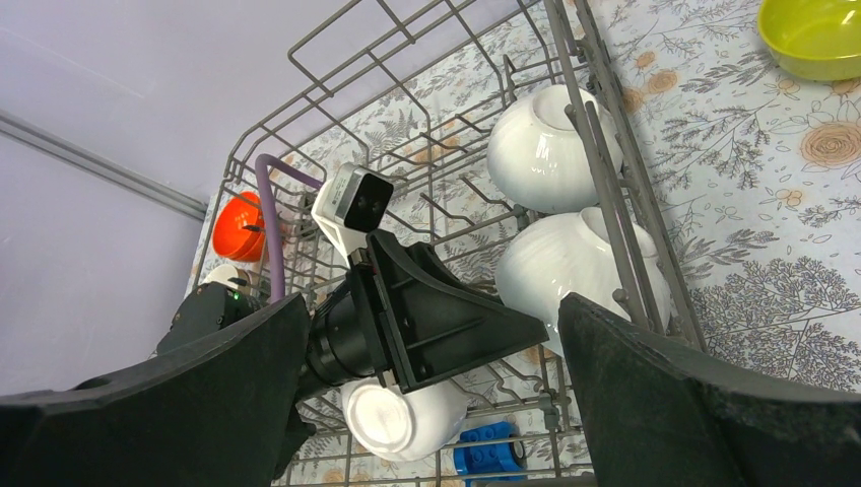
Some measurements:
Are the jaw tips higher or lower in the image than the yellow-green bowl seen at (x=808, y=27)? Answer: lower
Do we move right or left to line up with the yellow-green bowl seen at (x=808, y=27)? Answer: right
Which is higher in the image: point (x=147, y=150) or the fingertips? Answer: point (x=147, y=150)
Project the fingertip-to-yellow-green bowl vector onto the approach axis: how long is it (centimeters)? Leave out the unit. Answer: 30.2
